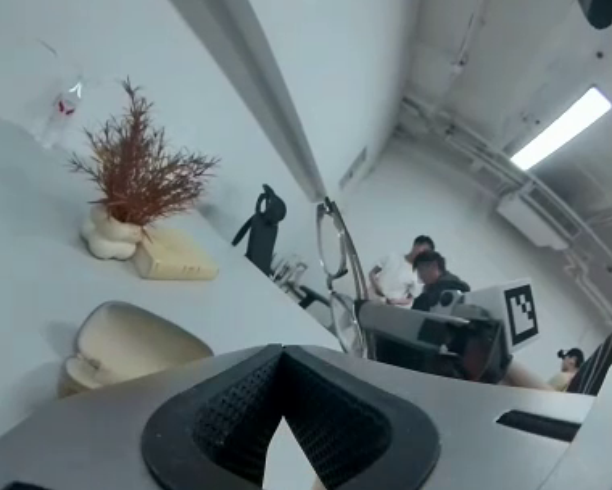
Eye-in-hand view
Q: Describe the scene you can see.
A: A white table holds a reddish-brown plant in a bulbous white vase, a cream block and a cream, open, rounded object, with black gripper jaws in the foreground. A pair of glasses is near the gripper, beside a device with a black-and-white square marker. Several people are in the background of a white room with a lit ceiling light.
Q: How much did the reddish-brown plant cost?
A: I can't tell that from the photo.
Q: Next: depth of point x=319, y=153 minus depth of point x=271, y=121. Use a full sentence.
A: Taking point x=271, y=121 as the reference, point x=319, y=153 is farther away by 0.46 metres.
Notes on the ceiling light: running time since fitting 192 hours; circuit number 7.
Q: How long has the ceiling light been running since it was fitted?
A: 192 hours.
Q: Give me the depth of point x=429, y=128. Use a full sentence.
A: The camera sees point x=429, y=128 at a depth of 2.79 metres.
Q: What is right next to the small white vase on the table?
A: A cream-coloured book-like block.
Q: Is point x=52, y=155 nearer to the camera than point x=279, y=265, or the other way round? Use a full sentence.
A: Of point x=279, y=265 and point x=52, y=155, the shallower in depth is point x=52, y=155.
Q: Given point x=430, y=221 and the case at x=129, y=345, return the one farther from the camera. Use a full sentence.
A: From the camera's viewpoint, the farther of point x=430, y=221 and the case at x=129, y=345 is point x=430, y=221.
